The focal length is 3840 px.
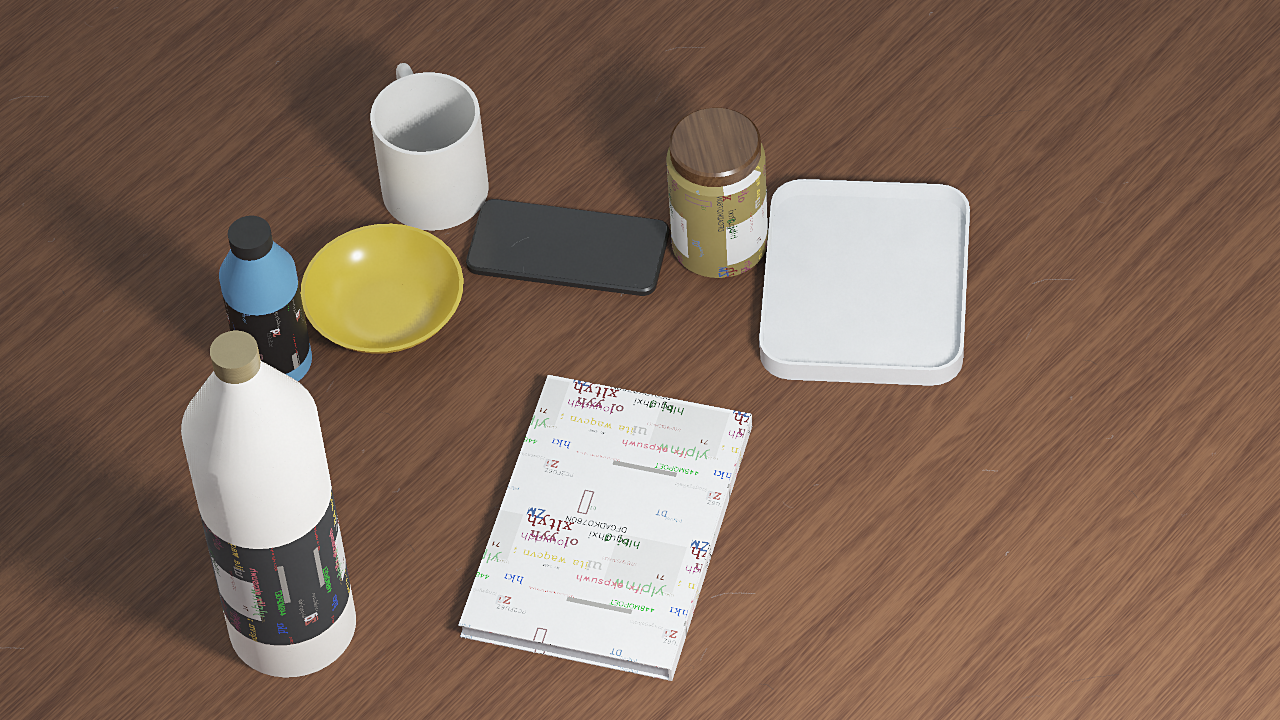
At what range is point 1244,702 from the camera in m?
2.570

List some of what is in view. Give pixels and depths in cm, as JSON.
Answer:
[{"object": "tray", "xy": [865, 282], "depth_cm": 279.7}, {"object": "bowl", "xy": [382, 288], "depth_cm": 281.3}]

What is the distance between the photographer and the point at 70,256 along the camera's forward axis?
285.0 centimetres

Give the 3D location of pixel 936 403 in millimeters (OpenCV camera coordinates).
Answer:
(211, 31, 2732)

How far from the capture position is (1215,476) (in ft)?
8.800

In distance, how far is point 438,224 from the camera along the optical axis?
2844 mm

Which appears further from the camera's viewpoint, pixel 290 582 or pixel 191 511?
pixel 191 511

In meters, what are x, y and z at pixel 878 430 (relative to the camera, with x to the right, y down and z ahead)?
(0.169, 0.050, 2.720)

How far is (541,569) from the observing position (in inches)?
104.05

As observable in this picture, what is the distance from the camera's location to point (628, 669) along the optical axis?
2.607 m

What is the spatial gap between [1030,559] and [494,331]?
0.431 m

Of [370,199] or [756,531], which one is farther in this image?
[370,199]

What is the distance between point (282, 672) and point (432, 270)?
35.4cm

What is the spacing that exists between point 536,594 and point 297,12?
1.947 feet

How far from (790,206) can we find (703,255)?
0.096m

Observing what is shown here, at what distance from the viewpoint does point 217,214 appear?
9.410ft

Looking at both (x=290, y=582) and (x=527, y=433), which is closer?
(x=290, y=582)

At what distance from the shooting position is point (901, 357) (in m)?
2.754
